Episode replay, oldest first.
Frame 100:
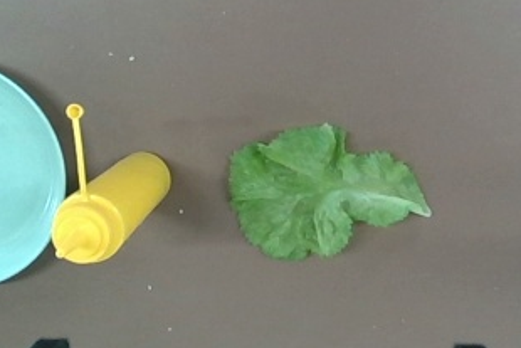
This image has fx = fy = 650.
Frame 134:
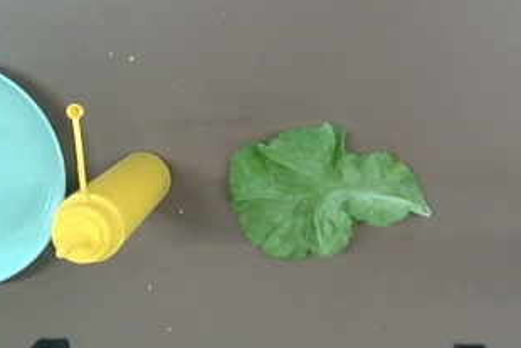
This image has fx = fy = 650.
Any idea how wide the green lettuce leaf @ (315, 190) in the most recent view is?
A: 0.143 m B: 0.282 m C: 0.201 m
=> A
